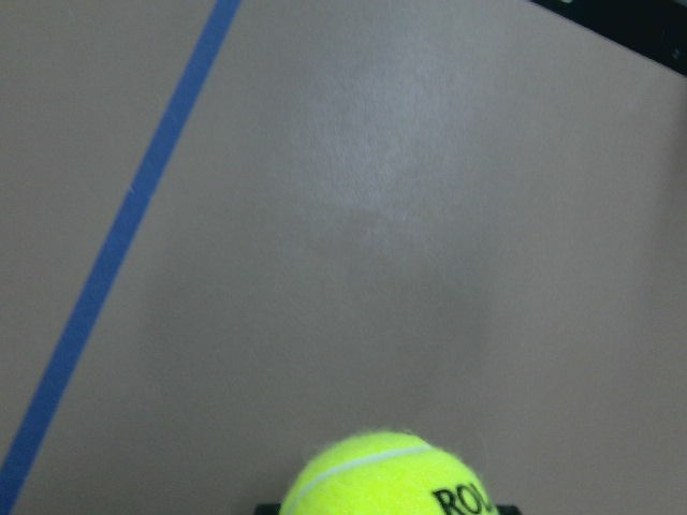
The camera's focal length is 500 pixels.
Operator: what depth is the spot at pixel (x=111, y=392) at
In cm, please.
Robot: 20.1cm
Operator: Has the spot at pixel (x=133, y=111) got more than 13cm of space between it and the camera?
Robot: Yes
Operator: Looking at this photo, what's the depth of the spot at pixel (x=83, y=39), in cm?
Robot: 22.1cm
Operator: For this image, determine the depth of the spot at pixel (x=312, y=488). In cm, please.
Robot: 12.8cm
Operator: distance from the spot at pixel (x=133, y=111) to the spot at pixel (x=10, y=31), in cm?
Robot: 6.3cm
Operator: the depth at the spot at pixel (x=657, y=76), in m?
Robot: 0.274m
